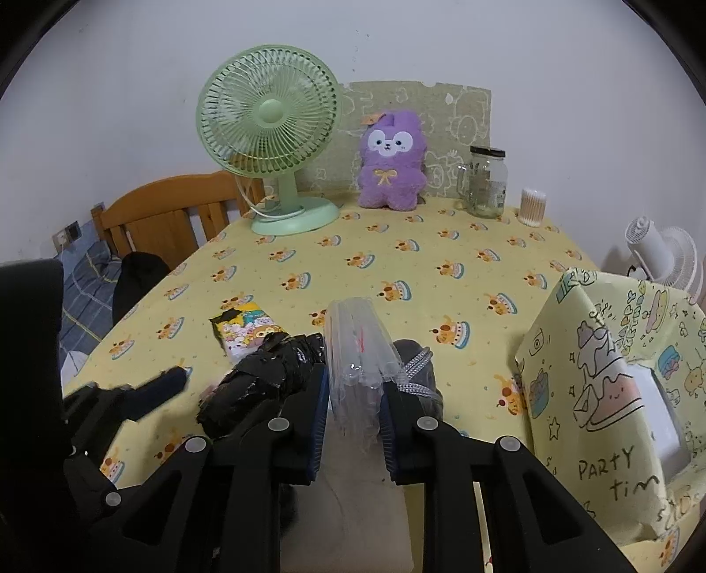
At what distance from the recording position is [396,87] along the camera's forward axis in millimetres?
449

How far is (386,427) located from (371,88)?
640mm

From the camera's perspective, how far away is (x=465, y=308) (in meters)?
0.26

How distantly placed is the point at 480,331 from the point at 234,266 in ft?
1.10

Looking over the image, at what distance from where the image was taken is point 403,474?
65 mm

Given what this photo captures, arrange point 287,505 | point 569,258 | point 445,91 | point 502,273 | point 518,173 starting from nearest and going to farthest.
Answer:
point 287,505, point 502,273, point 569,258, point 445,91, point 518,173

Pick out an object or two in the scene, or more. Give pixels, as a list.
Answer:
- white fan (662,255)

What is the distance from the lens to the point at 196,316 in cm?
28.5

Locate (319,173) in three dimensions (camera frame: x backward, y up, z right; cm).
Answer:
(-61.4, 32.1, -7.7)

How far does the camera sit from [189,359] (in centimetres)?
23.1

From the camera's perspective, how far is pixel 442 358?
21.6 centimetres

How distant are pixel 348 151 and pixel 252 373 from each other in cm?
57.5

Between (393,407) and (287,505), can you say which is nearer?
(393,407)

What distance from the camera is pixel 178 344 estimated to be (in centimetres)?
24.7

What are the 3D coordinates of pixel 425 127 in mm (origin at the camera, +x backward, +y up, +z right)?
(-496, 390, 164)

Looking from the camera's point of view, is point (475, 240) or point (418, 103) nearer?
point (475, 240)

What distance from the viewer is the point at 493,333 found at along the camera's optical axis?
231 mm

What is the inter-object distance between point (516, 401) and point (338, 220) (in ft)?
1.36
